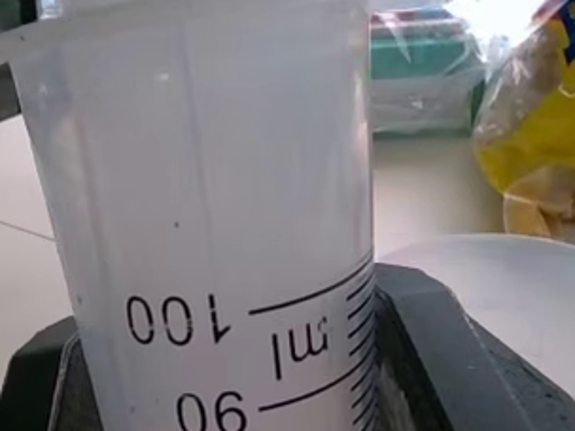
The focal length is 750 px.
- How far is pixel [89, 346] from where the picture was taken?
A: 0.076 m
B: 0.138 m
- A
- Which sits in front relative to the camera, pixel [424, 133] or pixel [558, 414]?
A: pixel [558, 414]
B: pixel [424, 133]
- A
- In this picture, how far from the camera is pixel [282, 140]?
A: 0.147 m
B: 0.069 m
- B
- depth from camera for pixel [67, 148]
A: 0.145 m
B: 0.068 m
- B
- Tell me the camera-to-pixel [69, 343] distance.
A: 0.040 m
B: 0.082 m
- B
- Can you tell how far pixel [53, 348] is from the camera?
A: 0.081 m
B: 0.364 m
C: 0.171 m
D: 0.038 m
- A
